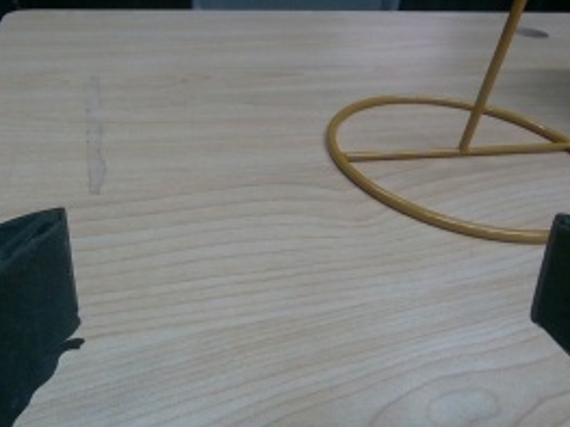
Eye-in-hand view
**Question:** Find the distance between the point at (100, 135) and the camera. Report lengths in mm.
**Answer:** Approx. 265 millimeters.

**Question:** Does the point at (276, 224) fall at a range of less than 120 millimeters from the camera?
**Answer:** No.

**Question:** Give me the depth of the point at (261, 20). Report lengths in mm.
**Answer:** Approx. 503 millimeters.

